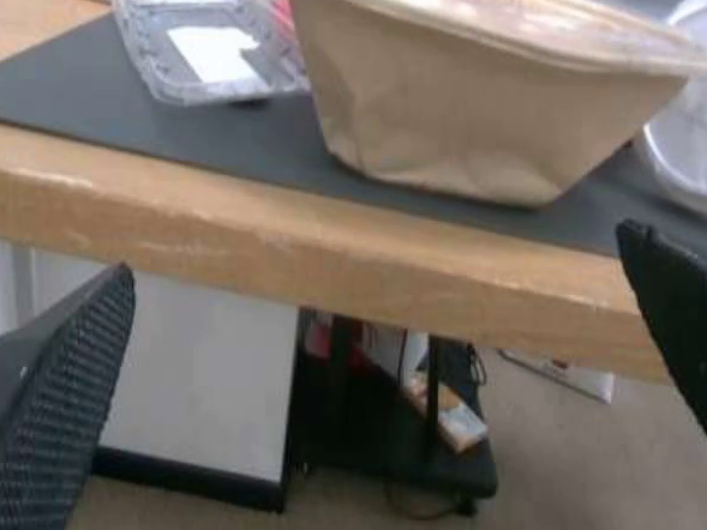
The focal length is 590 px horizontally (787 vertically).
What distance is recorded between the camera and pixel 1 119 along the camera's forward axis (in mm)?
220

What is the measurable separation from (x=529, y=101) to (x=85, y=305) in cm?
16.3

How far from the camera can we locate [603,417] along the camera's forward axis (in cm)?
152.1

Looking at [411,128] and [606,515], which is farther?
[606,515]

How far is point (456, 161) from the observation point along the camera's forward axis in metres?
0.232

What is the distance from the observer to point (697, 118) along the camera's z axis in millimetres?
274

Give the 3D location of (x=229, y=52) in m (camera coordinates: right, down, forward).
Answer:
(-0.076, -0.098, 0.352)

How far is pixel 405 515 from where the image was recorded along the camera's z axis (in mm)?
1146

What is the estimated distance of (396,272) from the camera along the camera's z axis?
201 mm

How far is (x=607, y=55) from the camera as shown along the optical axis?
18.7 centimetres

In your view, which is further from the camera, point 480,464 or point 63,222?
point 480,464

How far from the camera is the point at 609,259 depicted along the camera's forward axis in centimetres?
23.1

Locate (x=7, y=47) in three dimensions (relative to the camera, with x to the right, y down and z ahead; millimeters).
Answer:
(-186, -88, 299)

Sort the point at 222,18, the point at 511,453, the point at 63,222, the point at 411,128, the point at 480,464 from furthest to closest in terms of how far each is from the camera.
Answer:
the point at 511,453
the point at 480,464
the point at 222,18
the point at 411,128
the point at 63,222

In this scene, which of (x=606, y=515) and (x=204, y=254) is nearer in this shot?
(x=204, y=254)

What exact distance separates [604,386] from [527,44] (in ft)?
5.054

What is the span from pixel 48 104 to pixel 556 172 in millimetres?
212

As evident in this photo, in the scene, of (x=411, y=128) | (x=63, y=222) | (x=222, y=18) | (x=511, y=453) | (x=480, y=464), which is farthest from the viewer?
(x=511, y=453)

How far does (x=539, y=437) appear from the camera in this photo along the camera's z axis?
140.8cm

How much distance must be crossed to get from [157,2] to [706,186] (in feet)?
1.216

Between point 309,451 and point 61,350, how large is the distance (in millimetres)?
1060

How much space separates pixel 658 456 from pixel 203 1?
4.616 feet

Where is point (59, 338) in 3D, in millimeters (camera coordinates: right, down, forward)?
(-45, 9, 88)
